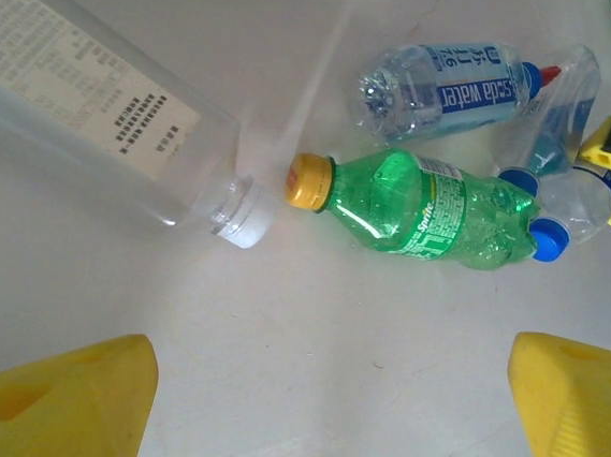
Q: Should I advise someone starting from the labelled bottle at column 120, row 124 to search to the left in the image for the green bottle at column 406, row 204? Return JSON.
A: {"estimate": "no"}
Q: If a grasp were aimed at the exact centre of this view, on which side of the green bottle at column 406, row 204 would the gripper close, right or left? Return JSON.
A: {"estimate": "left"}
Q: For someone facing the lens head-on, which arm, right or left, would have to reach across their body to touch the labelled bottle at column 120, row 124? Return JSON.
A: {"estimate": "left"}
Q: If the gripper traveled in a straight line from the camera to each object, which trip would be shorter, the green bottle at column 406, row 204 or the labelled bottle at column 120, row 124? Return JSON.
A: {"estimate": "the labelled bottle"}
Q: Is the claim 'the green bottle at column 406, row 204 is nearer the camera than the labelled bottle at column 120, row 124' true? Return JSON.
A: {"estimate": "no"}
